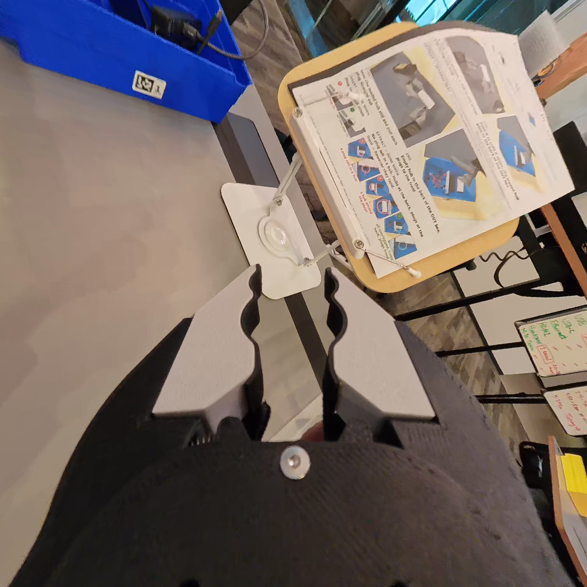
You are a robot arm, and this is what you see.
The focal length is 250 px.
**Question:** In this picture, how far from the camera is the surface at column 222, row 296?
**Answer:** 105 mm

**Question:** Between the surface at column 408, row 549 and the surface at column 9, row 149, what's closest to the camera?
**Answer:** The surface at column 408, row 549

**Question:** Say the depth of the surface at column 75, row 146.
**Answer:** 303 mm

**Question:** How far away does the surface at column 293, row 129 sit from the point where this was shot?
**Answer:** 332 mm

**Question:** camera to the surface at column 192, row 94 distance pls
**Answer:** 399 mm

